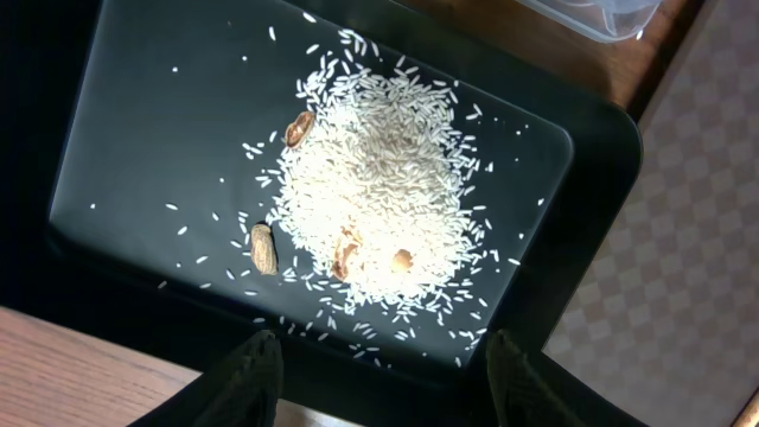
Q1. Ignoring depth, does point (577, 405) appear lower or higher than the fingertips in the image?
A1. In the image, point (577, 405) appears lower than the fingertips.

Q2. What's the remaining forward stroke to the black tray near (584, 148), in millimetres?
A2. Roughly 123 millimetres ahead of the tips.

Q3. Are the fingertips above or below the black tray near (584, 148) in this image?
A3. In the image, the fingertips are below the black tray near (584, 148).

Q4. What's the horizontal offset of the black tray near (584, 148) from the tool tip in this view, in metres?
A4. Around 0.105 metres to the right.

